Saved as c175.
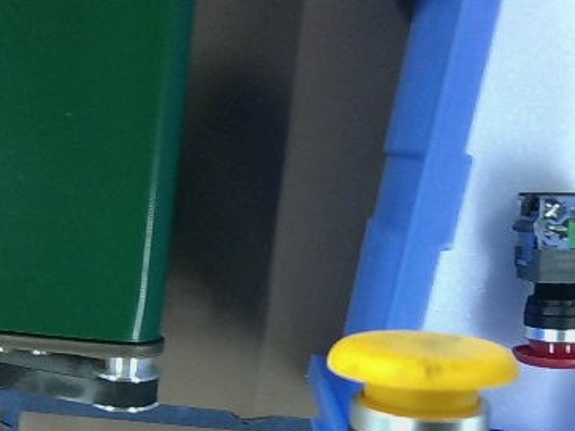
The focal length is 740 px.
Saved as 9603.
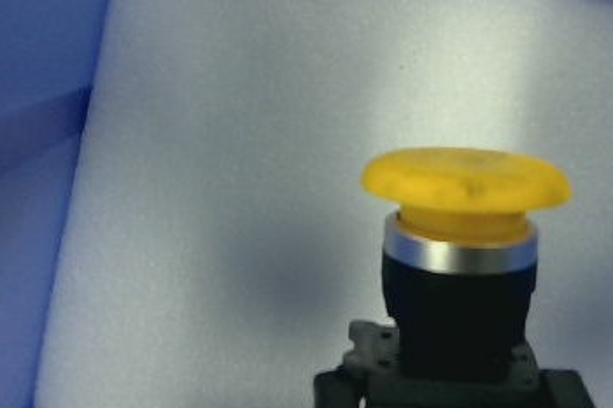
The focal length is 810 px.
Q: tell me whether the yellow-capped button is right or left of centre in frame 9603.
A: right
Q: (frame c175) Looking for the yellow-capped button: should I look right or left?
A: right
